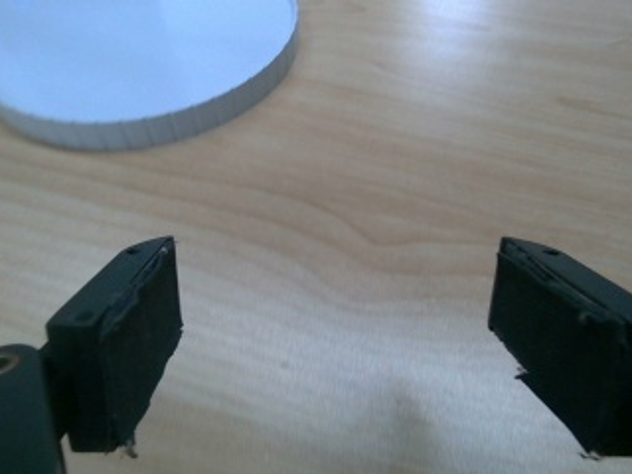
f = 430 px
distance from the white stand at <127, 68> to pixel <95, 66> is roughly 1.6 centimeters
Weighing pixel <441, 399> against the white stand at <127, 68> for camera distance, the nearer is pixel <441, 399>.
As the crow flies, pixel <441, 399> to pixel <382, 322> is 3.0 centimeters.
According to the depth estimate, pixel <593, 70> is 22.6 centimeters from the camera.
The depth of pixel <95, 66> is 19.9 centimeters.
